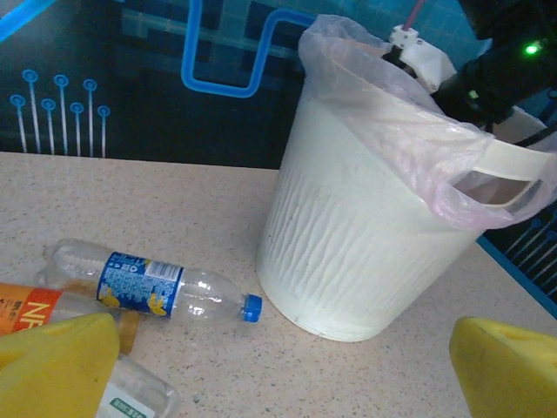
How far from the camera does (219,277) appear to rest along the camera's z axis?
38.3cm

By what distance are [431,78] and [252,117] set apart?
34.8cm

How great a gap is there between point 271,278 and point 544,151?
30.6 cm

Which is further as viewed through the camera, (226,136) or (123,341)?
(226,136)

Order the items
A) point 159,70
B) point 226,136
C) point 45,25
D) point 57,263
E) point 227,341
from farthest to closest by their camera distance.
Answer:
point 226,136 > point 159,70 > point 45,25 > point 227,341 > point 57,263

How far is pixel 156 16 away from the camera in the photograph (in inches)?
18.66

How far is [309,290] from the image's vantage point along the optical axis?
0.384m

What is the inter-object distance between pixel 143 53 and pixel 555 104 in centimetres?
76.5

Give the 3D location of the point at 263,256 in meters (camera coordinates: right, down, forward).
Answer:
(-0.020, 0.063, 0.449)

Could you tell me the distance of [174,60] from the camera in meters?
0.518

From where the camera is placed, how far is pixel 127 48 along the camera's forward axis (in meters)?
0.487

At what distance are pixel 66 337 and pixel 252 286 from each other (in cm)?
39.0

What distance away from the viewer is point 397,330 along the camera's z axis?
472 millimetres

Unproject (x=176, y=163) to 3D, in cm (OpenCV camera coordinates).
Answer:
(-19.0, -8.4, 63.0)

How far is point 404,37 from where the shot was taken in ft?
1.184

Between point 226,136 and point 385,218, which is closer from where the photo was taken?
point 385,218

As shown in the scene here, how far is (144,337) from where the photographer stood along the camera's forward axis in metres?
0.358

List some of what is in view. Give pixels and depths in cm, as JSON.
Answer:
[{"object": "blue-labelled bottle", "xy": [144, 283], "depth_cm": 34.6}, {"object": "orange-labelled bottle", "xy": [35, 306], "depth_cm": 29.0}]
